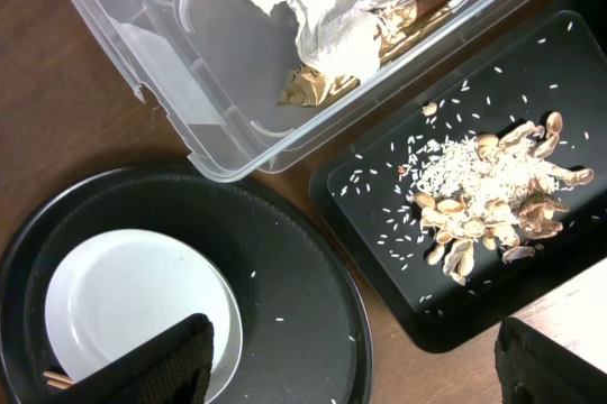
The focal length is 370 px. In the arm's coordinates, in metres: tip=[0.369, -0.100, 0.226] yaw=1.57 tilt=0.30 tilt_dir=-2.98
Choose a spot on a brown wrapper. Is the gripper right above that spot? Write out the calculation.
Brown wrapper: at (411, 20)
Spot straight below the gripper: (366, 207)
Offset right in the picture ≈ 0.034 m
Offset up in the picture ≈ 0.146 m
Picture right, in the arm's axes = (cos(yaw), sin(yaw)) = (cos(1.57), sin(1.57)) = (0.001, 1.000)
Picture up, in the arm's axes = (-sin(yaw), cos(yaw)) = (-1.000, 0.001)
Move = offset right × picture right + offset up × picture up = 0.034 × (0.001, 1.000) + 0.146 × (-1.000, 0.001) = (-0.146, 0.034) m
New position = tip + move = (0.369, -0.100) + (-0.146, 0.034) = (0.223, -0.066) m
Distance to move = √((-0.146)² + 0.034²) = 0.150 m
Lined up (within 0.02 m)? 0.150 ≥ 0.02, so no
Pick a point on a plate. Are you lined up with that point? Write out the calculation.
Plate: at (134, 281)
Spot straight below the gripper: (366, 207)
Offset right in the picture ≈ -0.218 m
Offset up in the picture ≈ -0.074 m
Picture right, in the arm's axes = (cos(yaw), sin(yaw)) = (cos(1.57), sin(1.57)) = (0.001, 1.000)
Picture up, in the arm's axes = (-sin(yaw), cos(yaw)) = (-1.000, 0.001)
Move = offset right × picture right + offset up × picture up = -0.218 × (0.001, 1.000) + (-0.074) × (-1.000, 0.001) = (0.074, -0.218) m
New position = tip + move = (0.369, -0.100) + (0.074, -0.218) = (0.443, -0.318) m
Distance to move = √(0.074² + (-0.218)²) = 0.230 m
Lined up (within 0.02 m)? 0.230 ≥ 0.02, so no
